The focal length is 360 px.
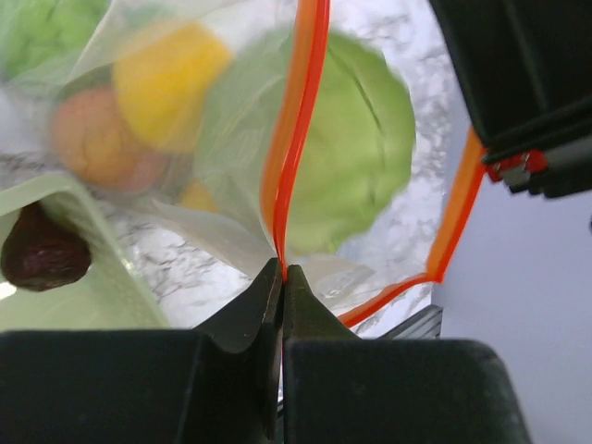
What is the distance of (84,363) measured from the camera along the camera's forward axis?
3.1cm

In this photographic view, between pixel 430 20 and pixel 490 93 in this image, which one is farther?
pixel 430 20

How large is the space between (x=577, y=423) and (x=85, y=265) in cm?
82.5

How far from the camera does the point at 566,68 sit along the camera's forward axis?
0.119m

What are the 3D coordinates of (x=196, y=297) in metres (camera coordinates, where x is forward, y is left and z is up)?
(0.367, 0.103, -0.072)

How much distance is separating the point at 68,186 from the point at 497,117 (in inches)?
8.35

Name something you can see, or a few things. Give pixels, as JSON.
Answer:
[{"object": "red-orange zipper", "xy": [296, 139]}]

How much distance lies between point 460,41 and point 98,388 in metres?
0.157

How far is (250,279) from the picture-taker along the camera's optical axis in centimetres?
41.1

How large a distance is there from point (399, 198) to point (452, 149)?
195mm

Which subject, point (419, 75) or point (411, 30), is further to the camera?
point (419, 75)

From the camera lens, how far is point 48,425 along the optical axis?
0.028m

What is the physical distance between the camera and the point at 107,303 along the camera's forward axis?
0.301 meters

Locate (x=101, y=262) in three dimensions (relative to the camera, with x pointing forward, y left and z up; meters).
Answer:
(0.271, 0.149, -0.027)

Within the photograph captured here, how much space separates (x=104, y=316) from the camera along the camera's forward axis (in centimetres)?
30.1

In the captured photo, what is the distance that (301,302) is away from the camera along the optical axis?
0.097m

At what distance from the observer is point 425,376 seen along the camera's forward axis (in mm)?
31

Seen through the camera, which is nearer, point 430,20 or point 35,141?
point 35,141
